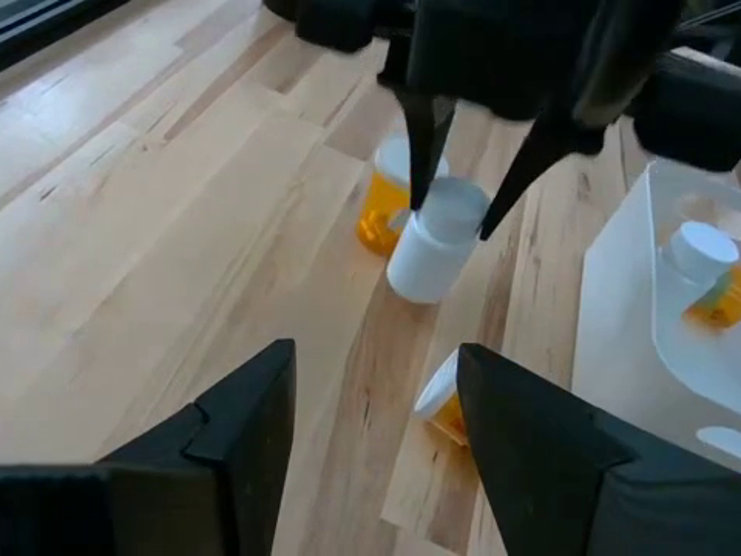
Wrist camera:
Question: Which way, and how far, should the hand shift sideways to be centered on the bottle seen at (439, 238)? (Unit: centimeters)
Answer: 4.2 cm right

Question: Q: how far are the fingertips from the white cap seen at (703, 249)? (Unit: centimeters)
Answer: 28.8 cm

Question: How far away along the pointing direction is the bottle seen at (439, 238) from the gripper fingertips? (Unit: centimeters)
Answer: 16.1 cm

